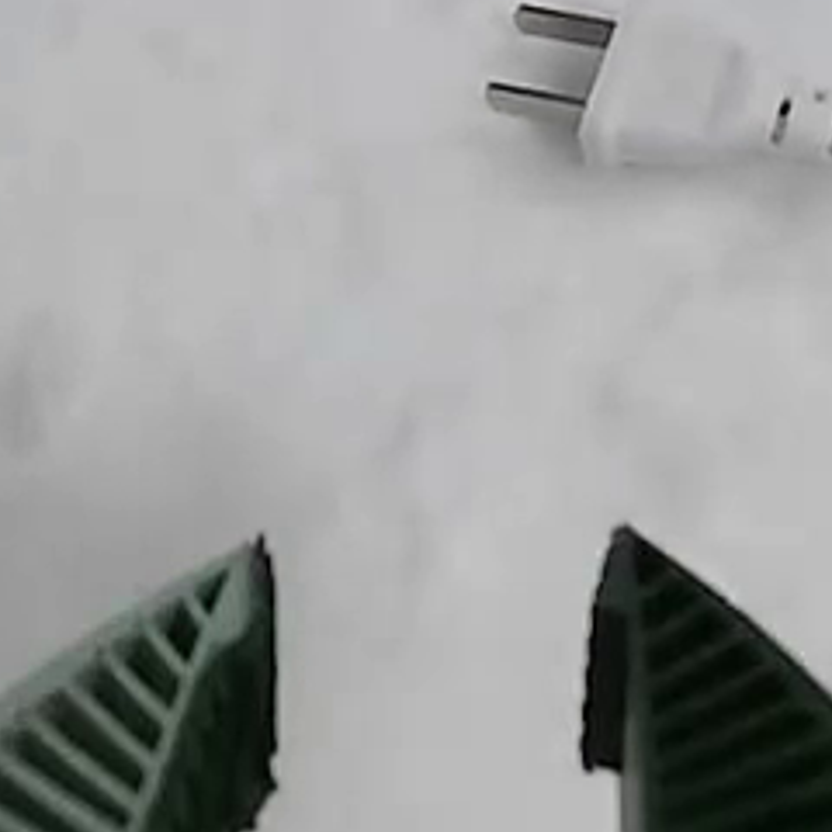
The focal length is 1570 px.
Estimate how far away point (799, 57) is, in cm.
19.3
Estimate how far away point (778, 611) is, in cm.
17.2
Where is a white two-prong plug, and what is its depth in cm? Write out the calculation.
Position in the image: (681, 95)
Opposite edges: (686, 165), (698, 30)
Size in the image = √((698 - 686)² + (165 - 30)²) = 136 px
True size ≈ 1.6 cm
Distance from the camera = focal length · true size / size in the image = 1570 · 1.6 / 136 = 18.5 cm
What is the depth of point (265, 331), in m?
0.187
